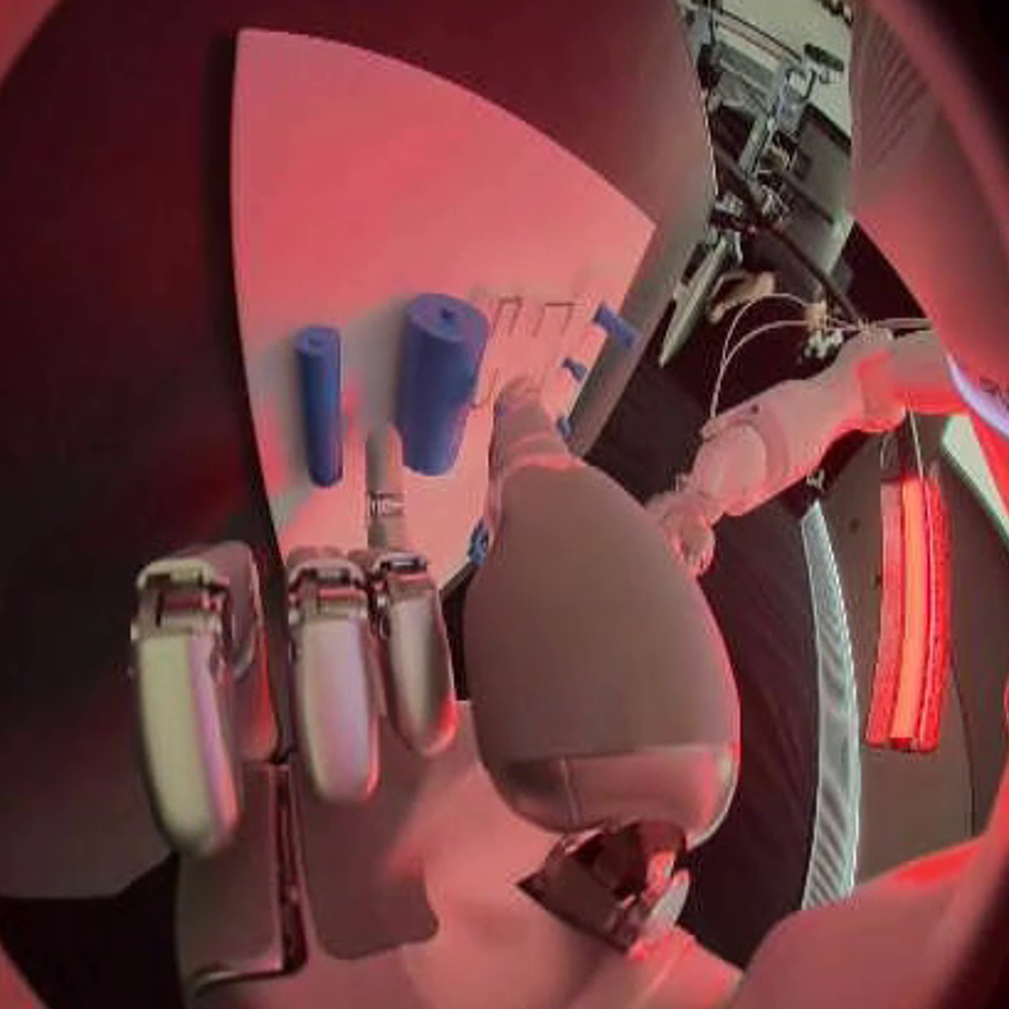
### Across, is the blue cylinder at (442,341) bigger than 2 in?
A. No B. Yes
A. No

### Let me know the depth of the blue cylinder at (442,341).
A. 4 in B. 8 in
A. 4 in

